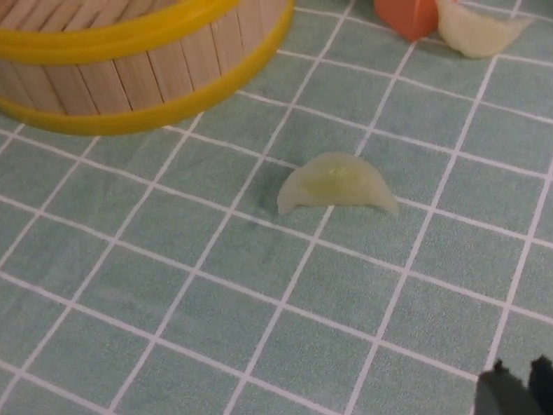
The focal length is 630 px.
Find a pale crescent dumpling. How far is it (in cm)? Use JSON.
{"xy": [336, 181], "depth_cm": 31.7}
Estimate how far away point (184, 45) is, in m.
0.34
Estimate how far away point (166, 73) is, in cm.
34.6
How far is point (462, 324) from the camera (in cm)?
29.3
